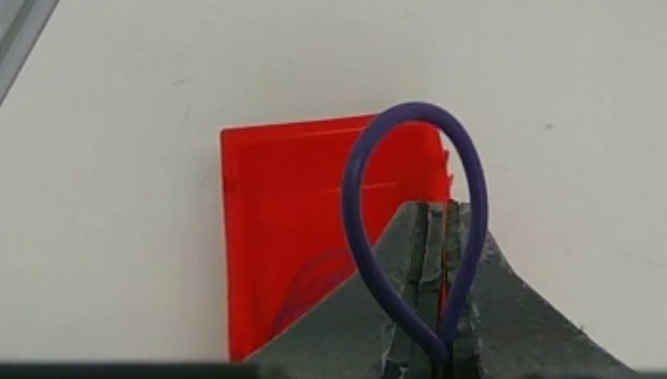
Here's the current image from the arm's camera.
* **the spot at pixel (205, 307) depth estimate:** 20.0 inches
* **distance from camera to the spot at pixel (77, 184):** 21.5 inches
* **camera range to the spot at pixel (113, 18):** 23.5 inches
